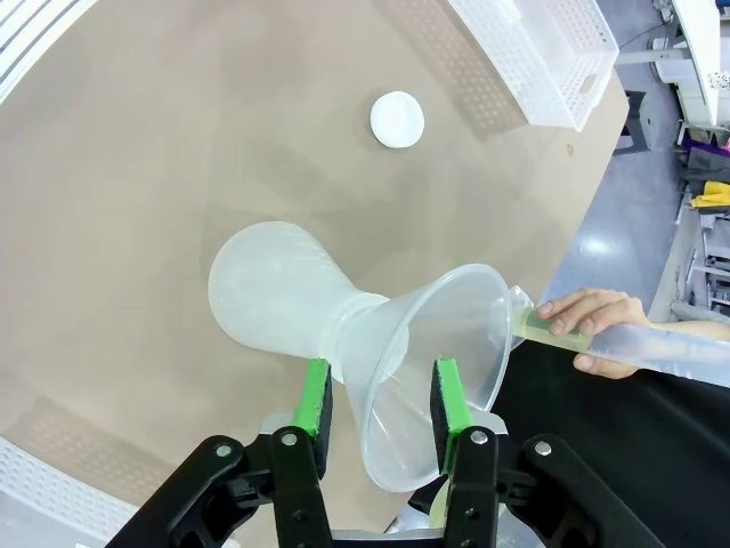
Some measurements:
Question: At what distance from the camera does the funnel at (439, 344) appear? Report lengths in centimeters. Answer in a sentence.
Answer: The distance from the camera to the funnel at (439, 344) is 18.4 cm.

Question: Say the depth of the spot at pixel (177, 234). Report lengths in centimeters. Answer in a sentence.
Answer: The range from the camera to the spot at pixel (177, 234) is 29.3 cm.

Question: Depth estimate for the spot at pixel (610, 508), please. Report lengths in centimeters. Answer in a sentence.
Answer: The distance from the camera to the spot at pixel (610, 508) is 7.2 cm.

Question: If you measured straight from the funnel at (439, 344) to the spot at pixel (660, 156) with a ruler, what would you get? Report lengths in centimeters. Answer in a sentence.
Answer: Taking depth into account, the funnel at (439, 344) and the spot at pixel (660, 156) are 366.1 cm apart.

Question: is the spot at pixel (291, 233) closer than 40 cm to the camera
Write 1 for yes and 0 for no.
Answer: 1

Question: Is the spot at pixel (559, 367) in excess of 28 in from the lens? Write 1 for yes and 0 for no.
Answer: 0

